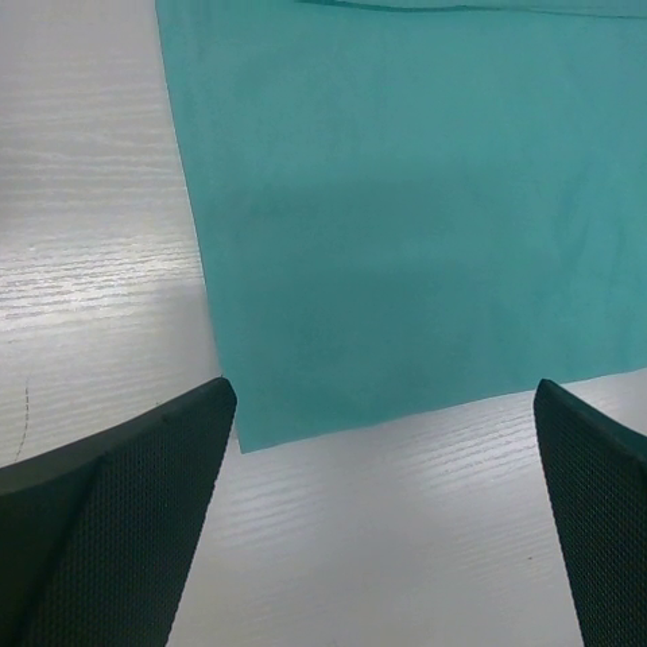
Operator: Tell me the along-axis distance from the gripper's tips to the teal cloth at <453, 208>. Measure in inches. Digits only.
Robot: 6
Operator: Left or right: which way must the jaws travel to line up with the teal cloth at <453, 208>?
Robot: right
